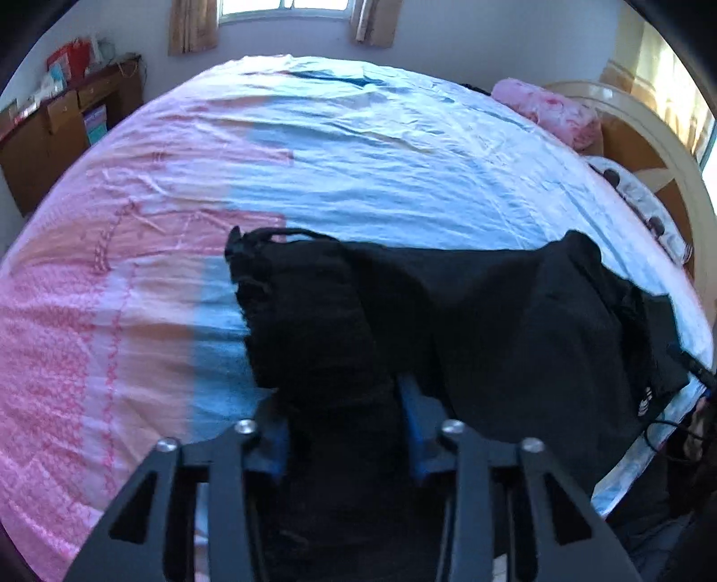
measured depth of the point at (x=520, y=345):
135 mm
the point at (x=482, y=315) depth:
137 mm
the point at (x=573, y=374) farther than the point at (x=251, y=358) by:
28 mm
distant one of the point at (x=547, y=387), the point at (x=535, y=247):
The point at (x=535, y=247)
the point at (x=222, y=164) z distance from camera:
200 mm
